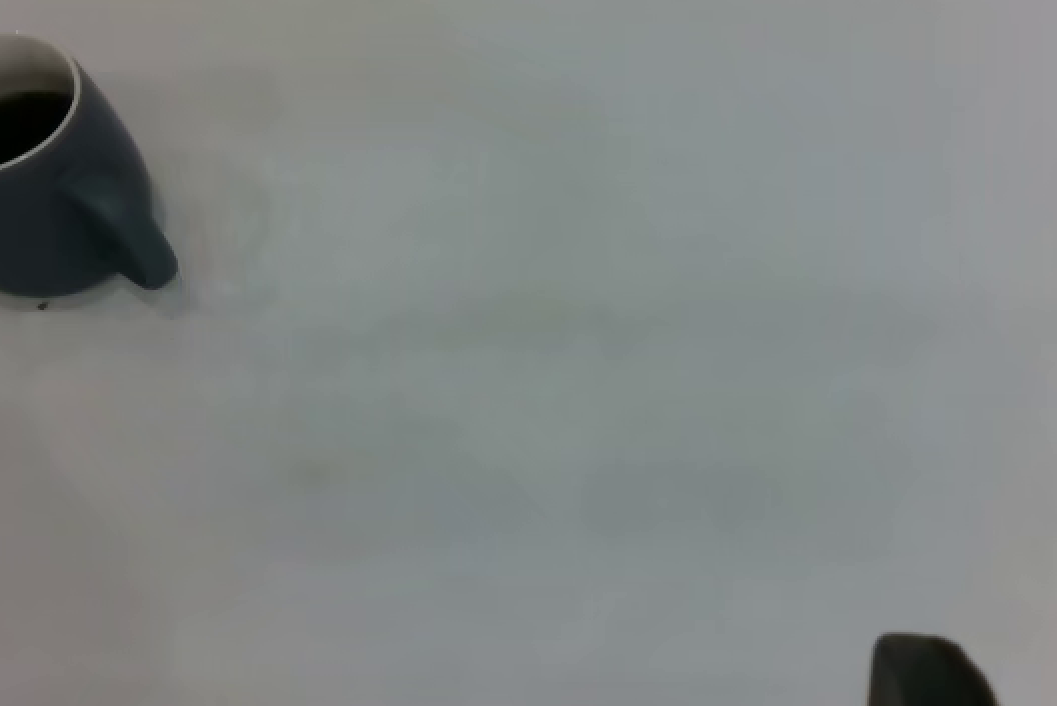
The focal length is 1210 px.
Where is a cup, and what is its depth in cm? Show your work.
Position in the image: (22, 197)
Endpoints: (31, 38), (54, 297)
Size in the image = √((54 − 31)² + (297 − 38)²) = 260 px
Physical size ≈ 11.2 cm
Distance = focal length × physical size ÷ size in the image = 1210 × 11.2 ÷ 260 = 52.1 cm
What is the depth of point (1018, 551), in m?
0.50
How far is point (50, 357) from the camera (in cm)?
54.1
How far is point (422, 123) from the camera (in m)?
0.61
